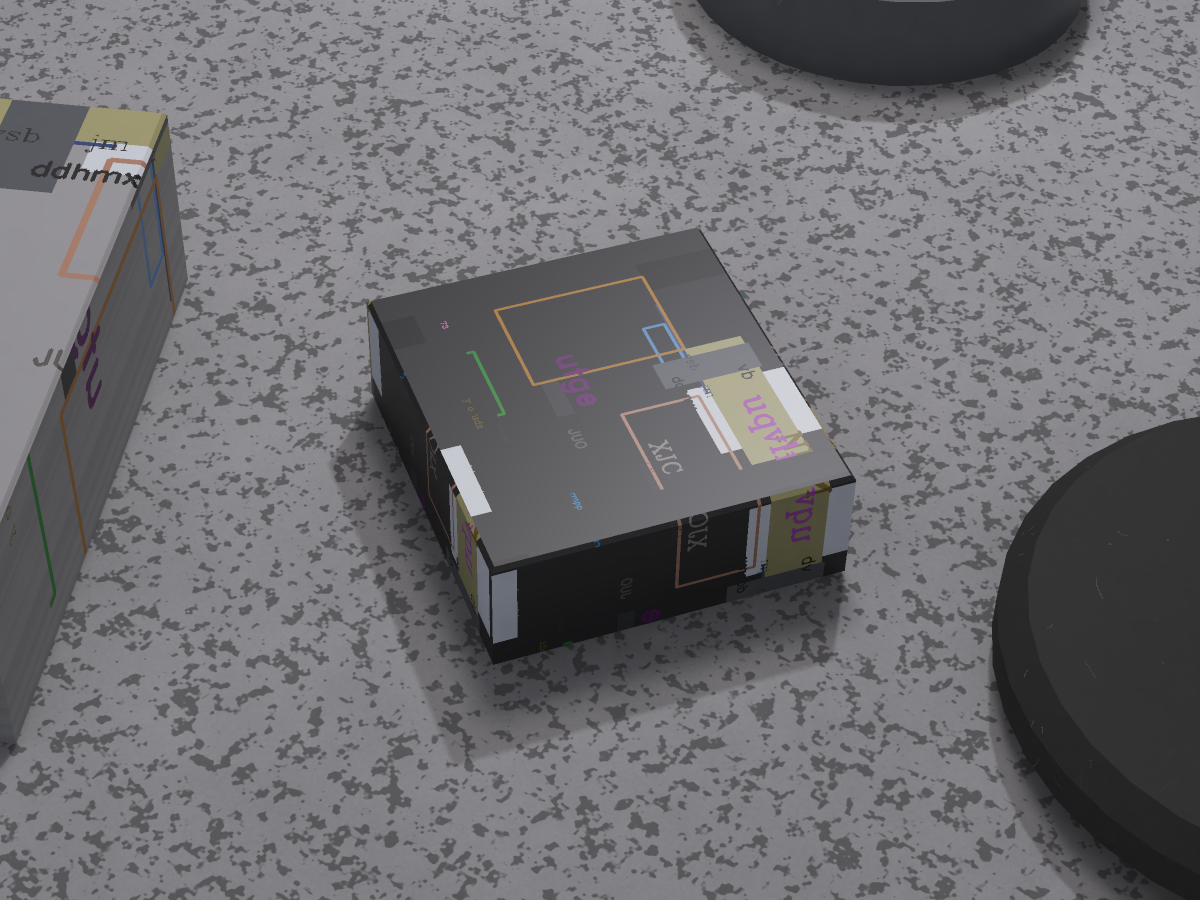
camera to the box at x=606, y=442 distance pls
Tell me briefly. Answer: 48.0 centimeters from the camera.
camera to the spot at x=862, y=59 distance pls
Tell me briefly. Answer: 60.4 centimeters from the camera.
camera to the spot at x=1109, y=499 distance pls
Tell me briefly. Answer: 48.4 centimeters from the camera.
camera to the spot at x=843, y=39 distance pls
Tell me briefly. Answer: 60.1 centimeters from the camera.
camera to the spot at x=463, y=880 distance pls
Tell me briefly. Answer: 43.9 centimeters from the camera.
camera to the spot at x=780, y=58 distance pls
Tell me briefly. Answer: 61.3 centimeters from the camera.
